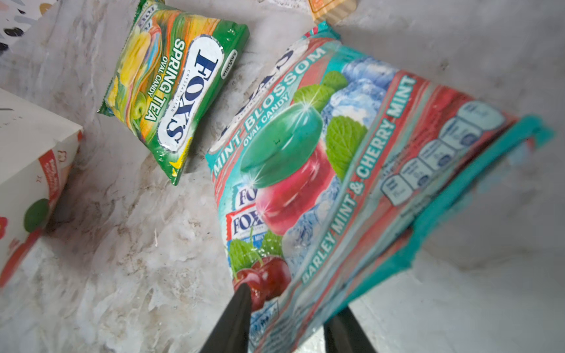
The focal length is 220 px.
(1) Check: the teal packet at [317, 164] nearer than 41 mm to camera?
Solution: no
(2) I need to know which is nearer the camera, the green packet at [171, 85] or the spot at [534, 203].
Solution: the spot at [534, 203]
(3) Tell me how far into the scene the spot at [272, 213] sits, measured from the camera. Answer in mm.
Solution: 103 mm
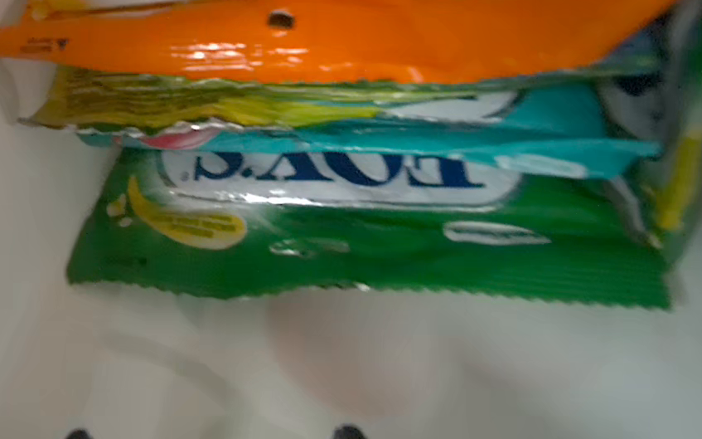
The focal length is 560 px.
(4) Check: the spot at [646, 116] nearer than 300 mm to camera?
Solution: yes
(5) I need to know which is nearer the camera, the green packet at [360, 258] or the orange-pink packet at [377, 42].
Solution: the orange-pink packet
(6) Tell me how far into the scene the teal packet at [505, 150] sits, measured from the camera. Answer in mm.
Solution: 135 mm
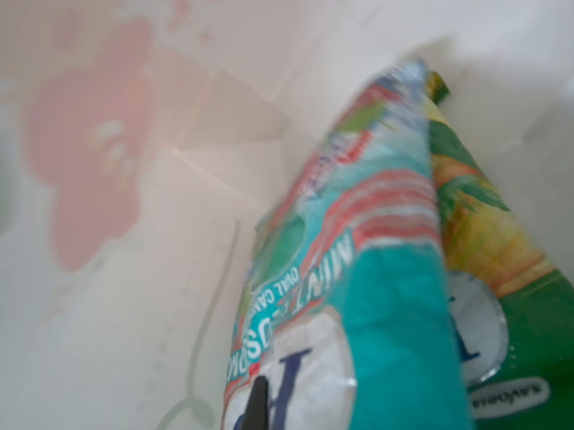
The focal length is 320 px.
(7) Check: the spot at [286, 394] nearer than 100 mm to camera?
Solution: yes
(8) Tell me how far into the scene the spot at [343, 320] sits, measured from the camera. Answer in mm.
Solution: 77 mm
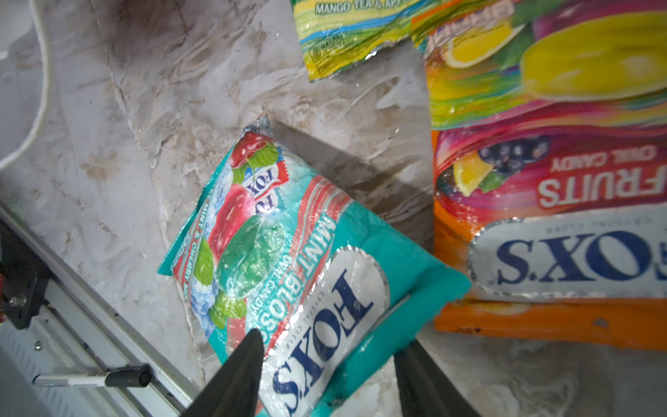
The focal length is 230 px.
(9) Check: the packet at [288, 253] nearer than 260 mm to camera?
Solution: yes
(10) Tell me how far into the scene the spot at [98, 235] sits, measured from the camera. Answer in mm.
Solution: 231 mm
